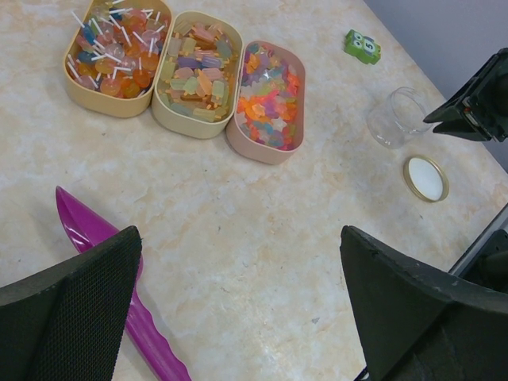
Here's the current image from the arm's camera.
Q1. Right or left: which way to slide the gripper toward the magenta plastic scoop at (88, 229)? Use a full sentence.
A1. To grasp the magenta plastic scoop at (88, 229), the jaws have to slide left.

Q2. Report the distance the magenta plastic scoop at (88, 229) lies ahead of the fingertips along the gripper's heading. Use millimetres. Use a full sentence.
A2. For the fingertips to be even with the magenta plastic scoop at (88, 229), the arm must advance 90 mm.

